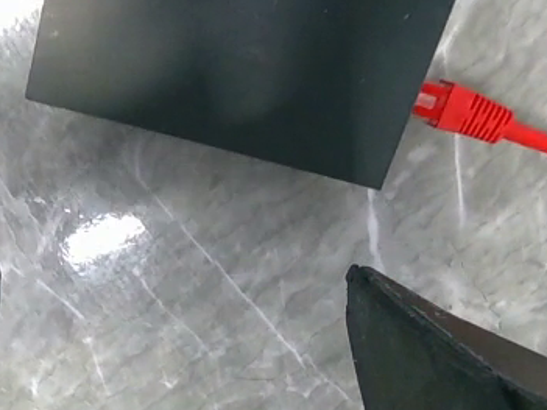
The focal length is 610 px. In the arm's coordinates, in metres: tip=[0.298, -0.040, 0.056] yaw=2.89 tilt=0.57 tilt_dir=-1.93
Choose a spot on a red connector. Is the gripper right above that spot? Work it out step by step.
Red connector: at (451, 106)
Where the gripper would land: (167, 212)
Offset right in the picture ≈ 0.080 m
Offset up in the picture ≈ 0.036 m
Picture right, in the arm's axes = (cos(yaw), sin(yaw)) = (cos(2.89), sin(2.89)) = (-0.969, 0.249)
Picture up, in the arm's axes = (-sin(yaw), cos(yaw)) = (-0.249, -0.969)
Move = offset right × picture right + offset up × picture up = 0.080 × (-0.969, 0.249) + 0.036 × (-0.249, -0.969) = (-0.086, -0.015) m
Goal = tip + move = (0.298, -0.040) + (-0.086, -0.015) = (0.212, -0.055) m
Length of the move = √((-0.086)² + (-0.015)²) = 0.087 m
Lined up (within 0.02 m)? 0.087 ≥ 0.02, so no
